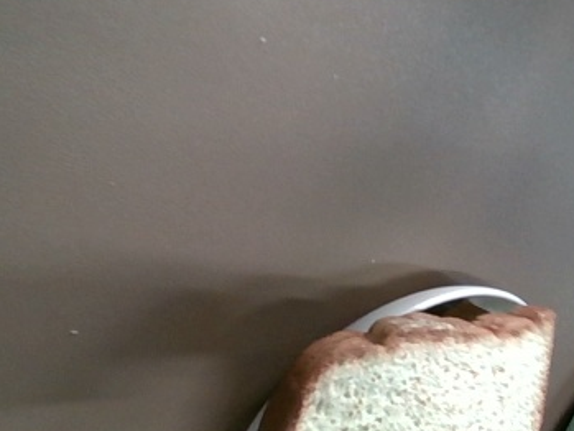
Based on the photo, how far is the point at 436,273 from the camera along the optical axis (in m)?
0.284

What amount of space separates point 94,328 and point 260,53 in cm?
9.8

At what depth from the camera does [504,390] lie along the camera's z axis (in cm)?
24.9

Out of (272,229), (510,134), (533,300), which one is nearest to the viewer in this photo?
(272,229)

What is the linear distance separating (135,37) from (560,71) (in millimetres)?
188

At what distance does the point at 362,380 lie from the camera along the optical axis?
0.695 feet

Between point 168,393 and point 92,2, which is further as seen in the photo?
point 168,393

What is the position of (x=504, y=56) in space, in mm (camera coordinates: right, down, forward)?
(87, -64, 250)

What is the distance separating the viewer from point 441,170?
0.846 feet

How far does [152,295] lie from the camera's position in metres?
0.209

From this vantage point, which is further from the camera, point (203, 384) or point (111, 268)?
point (203, 384)

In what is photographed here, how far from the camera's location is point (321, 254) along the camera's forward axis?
242 millimetres

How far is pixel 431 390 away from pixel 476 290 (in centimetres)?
5.4

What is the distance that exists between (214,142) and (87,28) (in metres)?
0.048

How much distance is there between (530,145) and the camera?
0.282 meters

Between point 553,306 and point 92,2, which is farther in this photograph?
point 553,306

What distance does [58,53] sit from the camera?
166 mm

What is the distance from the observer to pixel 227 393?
24.6cm

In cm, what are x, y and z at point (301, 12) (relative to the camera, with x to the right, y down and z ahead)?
(0.5, -6.1, 19.6)

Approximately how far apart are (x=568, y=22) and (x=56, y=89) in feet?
0.677

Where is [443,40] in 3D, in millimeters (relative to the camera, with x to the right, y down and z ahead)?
(57, -64, 230)

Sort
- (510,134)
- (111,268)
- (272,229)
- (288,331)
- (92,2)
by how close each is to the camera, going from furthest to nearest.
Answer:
(510,134) > (288,331) > (272,229) > (111,268) > (92,2)

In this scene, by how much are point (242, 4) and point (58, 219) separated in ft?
0.259
